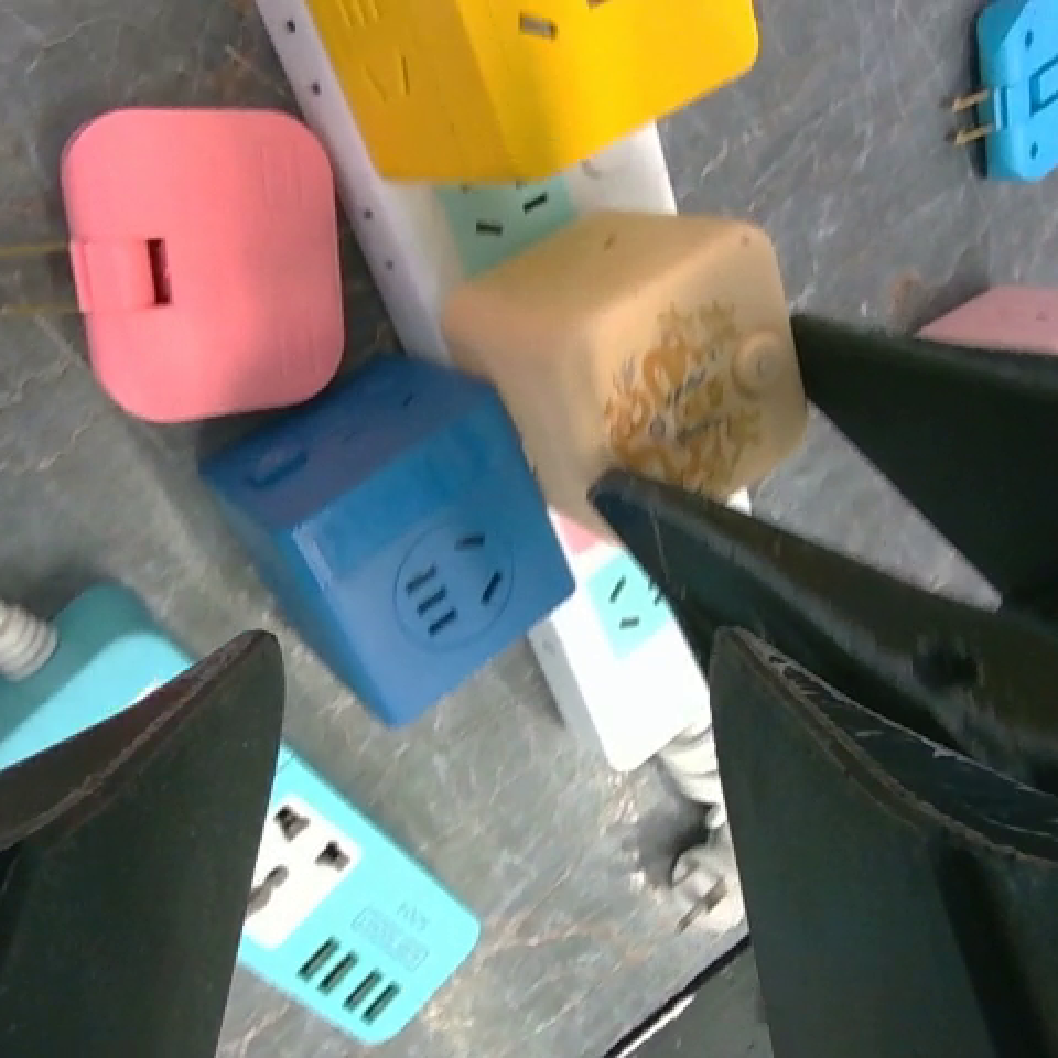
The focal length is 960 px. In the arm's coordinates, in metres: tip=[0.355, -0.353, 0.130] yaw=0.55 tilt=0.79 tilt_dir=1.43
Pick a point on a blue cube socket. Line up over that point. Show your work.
Blue cube socket: at (393, 530)
Going straight down, the gripper lands at: (340, 553)
Gap right in the image ≈ 0.012 m
Gap up in the image ≈ 0.003 m
Image right, in the arm's axes = (cos(yaw), sin(yaw)) = (cos(0.55), sin(0.55)) = (0.853, 0.523)
Image up, in the arm's axes = (-sin(yaw), cos(yaw)) = (-0.523, 0.853)
Move = gap right × image right + gap up × image up = 0.012 × (0.853, 0.523) + 0.003 × (-0.523, 0.853) = (0.009, 0.009) m
Goal = tip + move = (0.355, -0.353) + (0.009, 0.009) = (0.364, -0.344) m
Length of the move = √(0.009² + 0.009²) = 0.013 m
Lined up already (within 0.02 m)? 0.013 < 0.02, so yes
